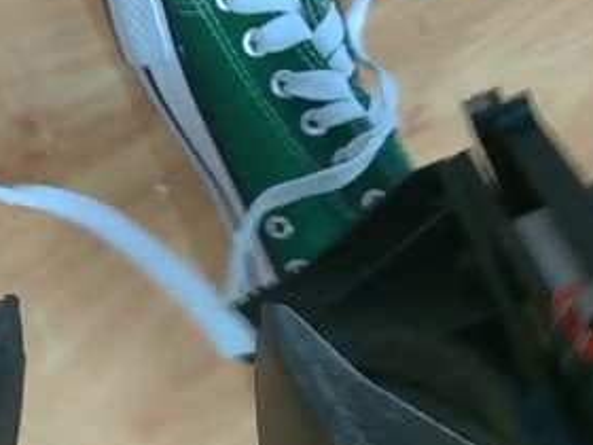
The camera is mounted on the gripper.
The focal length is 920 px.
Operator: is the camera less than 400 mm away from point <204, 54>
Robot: yes
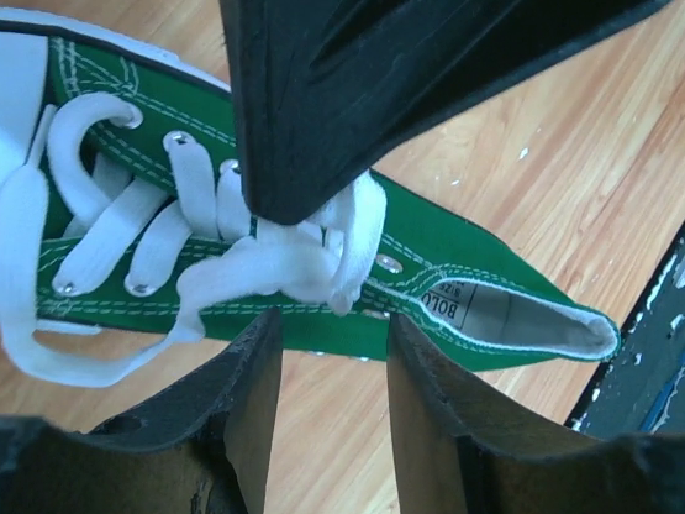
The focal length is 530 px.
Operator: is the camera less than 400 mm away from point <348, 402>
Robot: yes
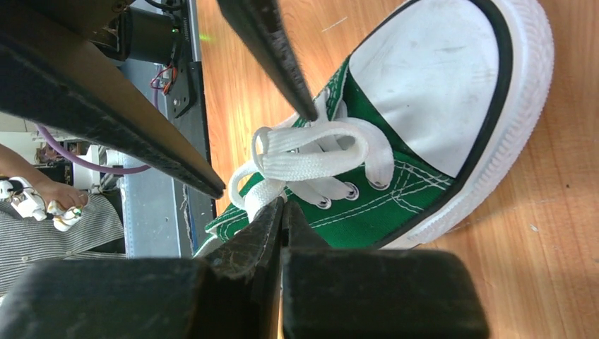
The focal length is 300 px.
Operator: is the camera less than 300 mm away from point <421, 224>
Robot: yes
